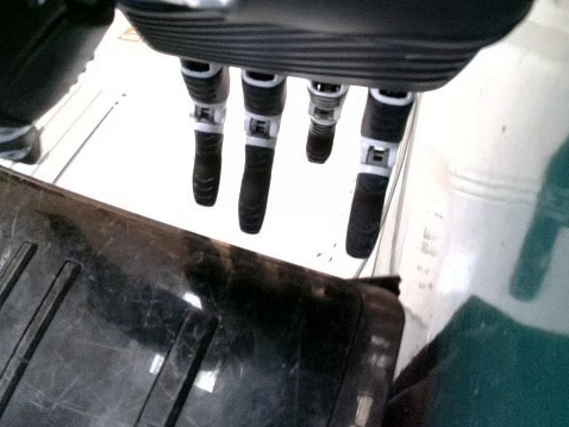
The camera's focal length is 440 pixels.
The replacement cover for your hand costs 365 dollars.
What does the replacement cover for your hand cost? It costs 365 dollars.
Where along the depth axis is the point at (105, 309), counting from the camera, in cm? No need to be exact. approximately 11 centimeters
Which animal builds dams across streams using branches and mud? Beavers build dams from branches and mud.
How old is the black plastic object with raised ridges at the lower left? Can't tell from the photo.
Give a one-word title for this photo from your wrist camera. Robotics
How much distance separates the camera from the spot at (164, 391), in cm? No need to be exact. approximately 10 centimeters
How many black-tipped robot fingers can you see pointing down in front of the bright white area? There are four of them.
